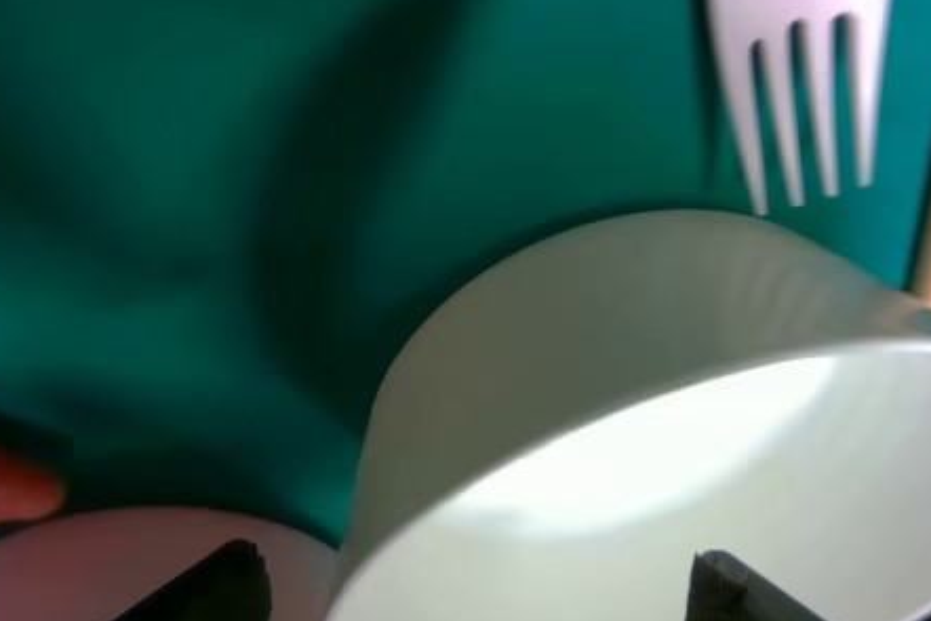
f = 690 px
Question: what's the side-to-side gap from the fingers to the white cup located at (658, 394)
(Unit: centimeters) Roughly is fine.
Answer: 2 cm to the right

